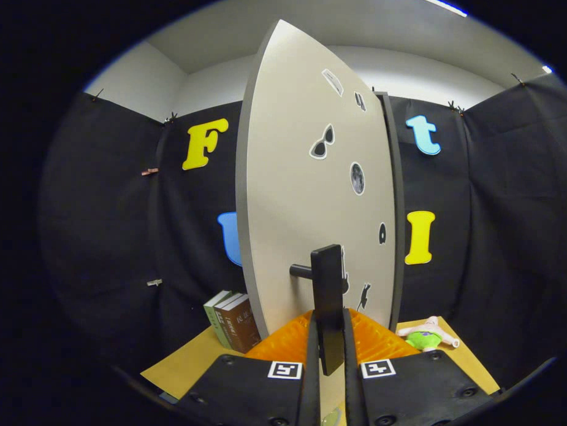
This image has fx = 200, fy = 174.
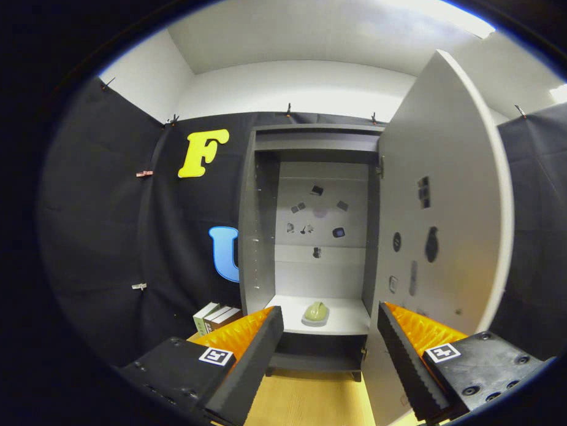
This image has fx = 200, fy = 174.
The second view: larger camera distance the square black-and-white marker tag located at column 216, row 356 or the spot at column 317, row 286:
spot at column 317, row 286
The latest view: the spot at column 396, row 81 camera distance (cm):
93.5
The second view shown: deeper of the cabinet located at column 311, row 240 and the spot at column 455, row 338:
cabinet located at column 311, row 240
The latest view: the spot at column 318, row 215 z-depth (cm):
74.5
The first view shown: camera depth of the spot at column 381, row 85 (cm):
87.3
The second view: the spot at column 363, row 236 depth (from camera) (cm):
70.1
